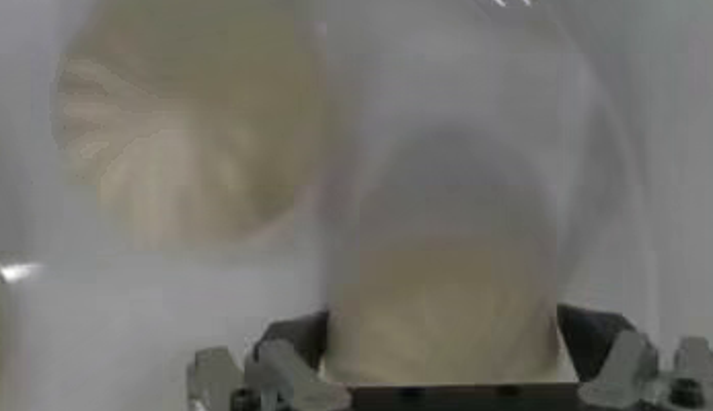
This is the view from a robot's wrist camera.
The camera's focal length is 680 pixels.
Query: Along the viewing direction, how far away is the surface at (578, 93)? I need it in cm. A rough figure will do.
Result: 22 cm
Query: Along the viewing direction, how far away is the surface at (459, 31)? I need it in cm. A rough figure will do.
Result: 22 cm
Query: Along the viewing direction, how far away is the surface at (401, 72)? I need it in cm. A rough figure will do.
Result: 23 cm
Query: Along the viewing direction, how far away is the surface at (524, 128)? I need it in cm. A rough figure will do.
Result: 23 cm
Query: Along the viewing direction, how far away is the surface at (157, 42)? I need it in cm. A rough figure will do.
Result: 20 cm
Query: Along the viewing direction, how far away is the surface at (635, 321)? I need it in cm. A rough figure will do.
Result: 24 cm
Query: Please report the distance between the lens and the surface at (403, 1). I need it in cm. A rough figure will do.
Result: 22 cm
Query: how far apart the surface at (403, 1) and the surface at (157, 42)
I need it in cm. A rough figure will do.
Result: 8 cm
